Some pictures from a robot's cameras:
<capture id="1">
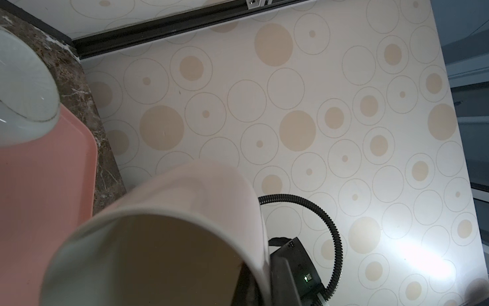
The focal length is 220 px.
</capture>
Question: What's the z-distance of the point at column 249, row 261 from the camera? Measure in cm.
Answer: About 7.6 cm from the camera.

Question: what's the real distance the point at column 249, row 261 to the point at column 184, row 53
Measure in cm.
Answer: The distance is about 57.2 cm.

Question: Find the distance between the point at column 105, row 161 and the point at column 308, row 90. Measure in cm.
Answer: 49.8 cm

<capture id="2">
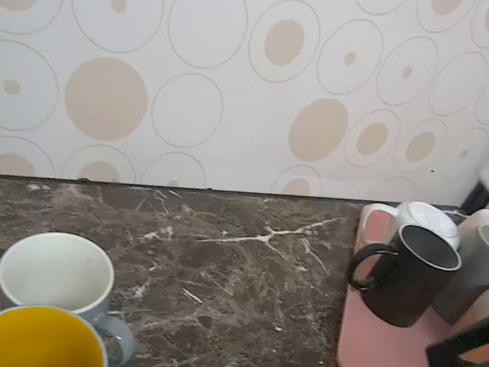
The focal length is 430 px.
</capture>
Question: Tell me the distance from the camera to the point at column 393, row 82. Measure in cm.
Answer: That's 71.8 cm.

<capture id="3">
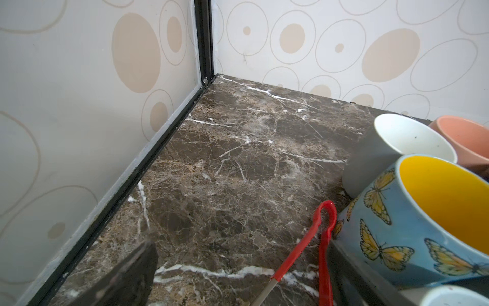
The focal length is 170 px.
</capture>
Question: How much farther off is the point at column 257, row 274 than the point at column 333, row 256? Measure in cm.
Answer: Roughly 9.6 cm farther from the camera.

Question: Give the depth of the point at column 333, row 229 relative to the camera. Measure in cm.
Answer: Depth: 21.8 cm.

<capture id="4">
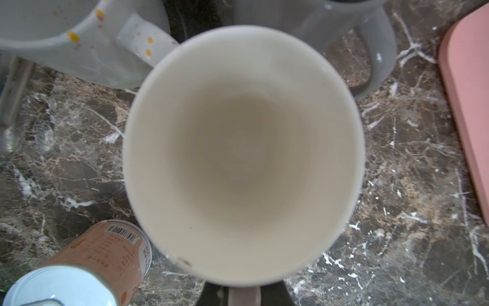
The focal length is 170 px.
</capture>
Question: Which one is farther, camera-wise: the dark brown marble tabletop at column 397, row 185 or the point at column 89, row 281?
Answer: Probably the dark brown marble tabletop at column 397, row 185.

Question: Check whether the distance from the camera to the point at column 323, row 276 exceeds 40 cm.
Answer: no

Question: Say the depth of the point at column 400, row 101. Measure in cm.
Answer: 19.9 cm, roughly.

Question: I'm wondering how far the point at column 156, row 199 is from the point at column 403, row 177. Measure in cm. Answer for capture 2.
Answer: The distance is about 49.3 cm.

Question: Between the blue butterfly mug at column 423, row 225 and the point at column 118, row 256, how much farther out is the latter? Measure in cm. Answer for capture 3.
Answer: My estimate is 6.8 cm.

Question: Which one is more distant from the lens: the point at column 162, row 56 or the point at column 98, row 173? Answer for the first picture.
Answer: Looks like the point at column 162, row 56.

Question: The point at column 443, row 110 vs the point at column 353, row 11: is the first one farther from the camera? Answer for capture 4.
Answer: yes

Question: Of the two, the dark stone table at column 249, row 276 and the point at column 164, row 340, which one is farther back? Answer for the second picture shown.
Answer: The dark stone table at column 249, row 276 is further away.

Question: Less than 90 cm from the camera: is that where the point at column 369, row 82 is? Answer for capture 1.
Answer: yes

